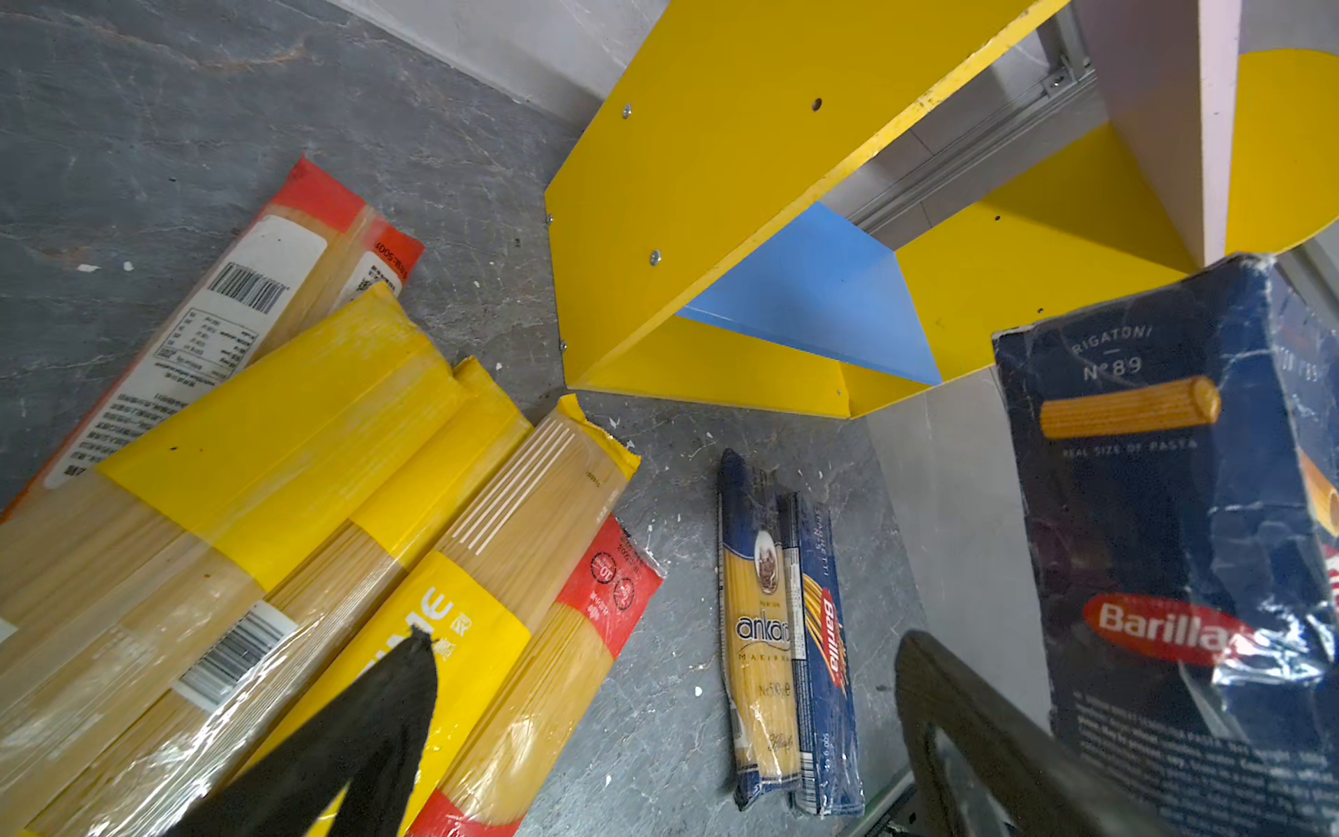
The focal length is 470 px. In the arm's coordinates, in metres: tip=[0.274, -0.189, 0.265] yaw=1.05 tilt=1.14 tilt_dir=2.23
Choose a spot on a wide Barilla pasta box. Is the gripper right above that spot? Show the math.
Wide Barilla pasta box: at (1169, 393)
Where the gripper would land: (380, 687)
Offset right in the picture ≈ 0.130 m
Offset up in the picture ≈ 0.068 m
Picture right, in the arm's axes = (cos(yaw), sin(yaw)) = (cos(1.05), sin(1.05)) = (0.498, 0.867)
Picture up, in the arm's axes = (-sin(yaw), cos(yaw)) = (-0.867, 0.498)
Move = offset right * picture right + offset up * picture up = 0.130 * (0.498, 0.867) + 0.068 * (-0.867, 0.498) = (0.006, 0.147) m
Goal = tip + move = (0.274, -0.189) + (0.006, 0.147) = (0.280, -0.042) m
Length of the move = sqrt(0.006^2 + 0.147^2) = 0.147 m
Lined up (within 0.02 m)? 0.147 >= 0.02, so no
